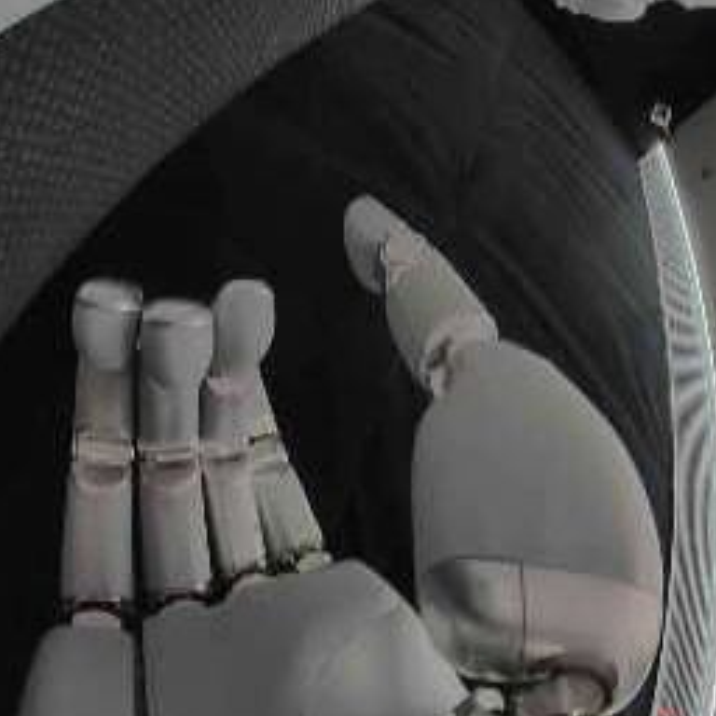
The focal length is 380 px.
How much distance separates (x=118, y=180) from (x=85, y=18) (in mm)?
126

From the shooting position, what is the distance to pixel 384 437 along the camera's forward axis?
25.40 inches

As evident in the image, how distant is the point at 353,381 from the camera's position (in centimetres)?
65.1

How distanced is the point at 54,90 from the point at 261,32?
0.23 metres

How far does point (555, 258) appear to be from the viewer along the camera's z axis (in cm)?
110.9

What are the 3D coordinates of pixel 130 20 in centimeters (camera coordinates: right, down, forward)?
(-11.9, -14.4, 14.6)

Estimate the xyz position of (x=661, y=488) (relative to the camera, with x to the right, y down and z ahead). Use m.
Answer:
(1.092, 0.375, 1.084)

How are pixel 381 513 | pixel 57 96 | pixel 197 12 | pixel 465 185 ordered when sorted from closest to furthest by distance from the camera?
pixel 57 96 < pixel 197 12 < pixel 381 513 < pixel 465 185

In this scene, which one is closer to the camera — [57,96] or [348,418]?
[57,96]

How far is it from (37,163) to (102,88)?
0.162 feet

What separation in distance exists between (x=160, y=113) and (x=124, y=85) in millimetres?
60

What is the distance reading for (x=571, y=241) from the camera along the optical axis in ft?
3.97

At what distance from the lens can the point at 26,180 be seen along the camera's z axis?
14.0 cm

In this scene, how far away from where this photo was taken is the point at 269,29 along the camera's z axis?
0.31 metres

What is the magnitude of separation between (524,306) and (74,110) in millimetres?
986

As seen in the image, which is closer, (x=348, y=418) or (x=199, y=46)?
(x=199, y=46)

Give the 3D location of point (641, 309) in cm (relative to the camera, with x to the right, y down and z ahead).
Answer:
(125.6, -16.5, 140.4)

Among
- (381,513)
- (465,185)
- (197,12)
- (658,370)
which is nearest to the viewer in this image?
(197,12)

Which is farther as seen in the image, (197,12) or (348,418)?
(348,418)

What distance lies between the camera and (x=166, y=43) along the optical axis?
18.7cm

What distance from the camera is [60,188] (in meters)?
0.17

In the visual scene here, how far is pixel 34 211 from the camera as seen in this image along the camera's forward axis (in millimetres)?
159

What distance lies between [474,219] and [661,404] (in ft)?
3.49
